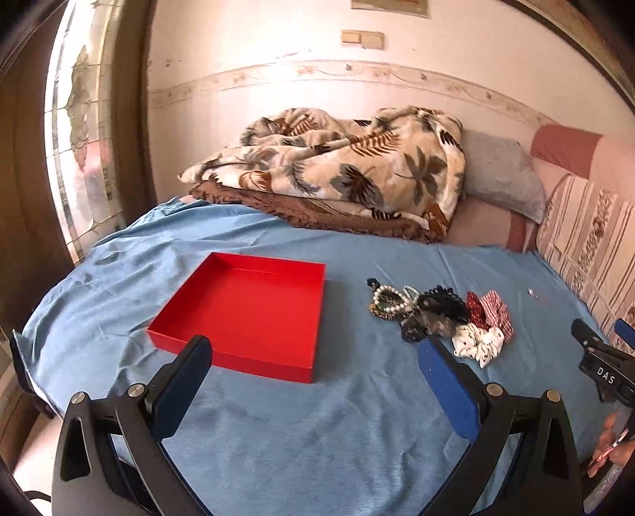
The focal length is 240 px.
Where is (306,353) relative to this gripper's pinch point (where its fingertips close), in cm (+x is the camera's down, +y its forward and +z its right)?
(8.5, 18.7, -1.1)

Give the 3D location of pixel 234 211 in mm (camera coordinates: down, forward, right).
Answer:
(-165, 699, -245)

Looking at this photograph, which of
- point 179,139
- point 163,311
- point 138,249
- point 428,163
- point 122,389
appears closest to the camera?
point 122,389

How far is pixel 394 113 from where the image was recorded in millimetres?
703

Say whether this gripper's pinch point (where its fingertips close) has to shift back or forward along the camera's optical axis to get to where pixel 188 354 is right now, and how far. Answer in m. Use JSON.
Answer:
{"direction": "back", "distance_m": 0.044}

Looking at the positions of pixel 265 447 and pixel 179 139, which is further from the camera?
pixel 179 139

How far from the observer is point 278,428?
0.22 m

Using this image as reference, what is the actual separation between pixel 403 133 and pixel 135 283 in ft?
2.65

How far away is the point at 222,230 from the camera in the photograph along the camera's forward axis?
622mm

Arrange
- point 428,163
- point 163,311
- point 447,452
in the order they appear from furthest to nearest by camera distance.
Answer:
point 428,163, point 163,311, point 447,452

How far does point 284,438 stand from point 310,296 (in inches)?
9.80

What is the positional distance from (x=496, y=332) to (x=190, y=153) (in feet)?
4.26

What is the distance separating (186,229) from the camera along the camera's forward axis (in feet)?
2.06

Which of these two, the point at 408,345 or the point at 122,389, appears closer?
the point at 122,389

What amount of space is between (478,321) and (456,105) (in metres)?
0.86

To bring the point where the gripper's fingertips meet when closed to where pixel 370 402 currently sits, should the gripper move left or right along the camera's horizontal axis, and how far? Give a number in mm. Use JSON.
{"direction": "right", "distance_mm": 65}

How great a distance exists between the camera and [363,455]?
193 millimetres

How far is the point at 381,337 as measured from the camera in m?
0.35

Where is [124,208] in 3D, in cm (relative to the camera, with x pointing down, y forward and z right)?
(-28.2, 89.3, -92.6)

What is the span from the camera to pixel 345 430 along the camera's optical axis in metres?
0.22

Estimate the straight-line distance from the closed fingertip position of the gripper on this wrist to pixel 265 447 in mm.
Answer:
176

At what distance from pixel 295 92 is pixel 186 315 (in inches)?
35.70

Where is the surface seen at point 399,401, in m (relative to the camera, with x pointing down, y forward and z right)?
(0.166, 0.252, 0.102)

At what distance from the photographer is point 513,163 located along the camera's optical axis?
57.0 cm

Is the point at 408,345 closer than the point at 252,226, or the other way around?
the point at 408,345

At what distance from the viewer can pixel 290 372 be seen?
0.27 meters

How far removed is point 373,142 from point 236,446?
29.19 inches
